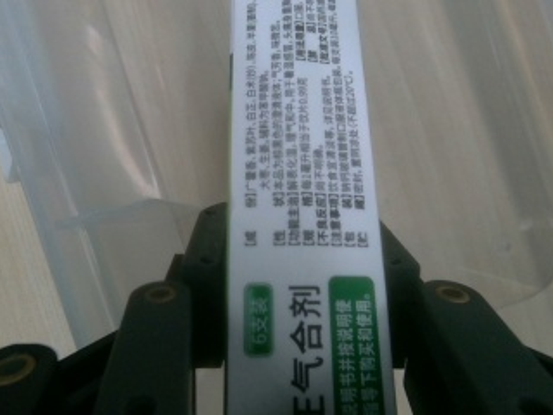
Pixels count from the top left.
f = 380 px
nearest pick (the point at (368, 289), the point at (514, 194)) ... the point at (368, 289)
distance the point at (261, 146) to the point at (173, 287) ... 34 mm
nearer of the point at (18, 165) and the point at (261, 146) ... the point at (261, 146)
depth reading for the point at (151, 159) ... 183 mm
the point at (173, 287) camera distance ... 73 mm
